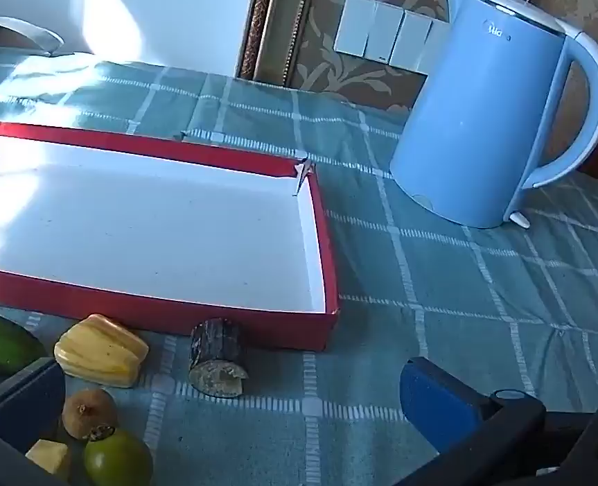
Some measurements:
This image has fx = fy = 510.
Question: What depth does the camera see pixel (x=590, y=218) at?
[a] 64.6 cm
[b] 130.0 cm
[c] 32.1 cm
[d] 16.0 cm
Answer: [a]

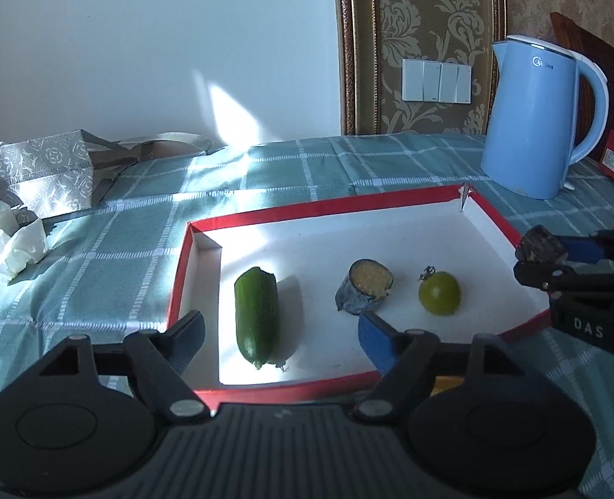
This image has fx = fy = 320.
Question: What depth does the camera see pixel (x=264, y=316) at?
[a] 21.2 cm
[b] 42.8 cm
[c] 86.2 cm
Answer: [a]

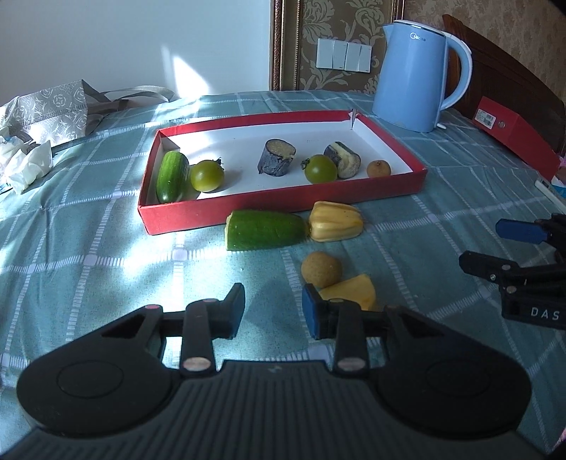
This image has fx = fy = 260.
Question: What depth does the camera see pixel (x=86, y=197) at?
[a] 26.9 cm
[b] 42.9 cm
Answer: [a]

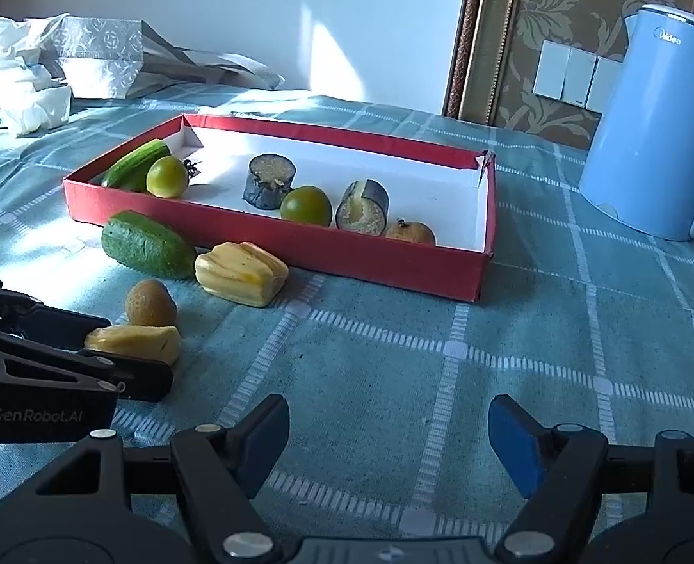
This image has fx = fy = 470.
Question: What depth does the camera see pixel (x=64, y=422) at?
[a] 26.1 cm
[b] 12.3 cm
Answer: [b]

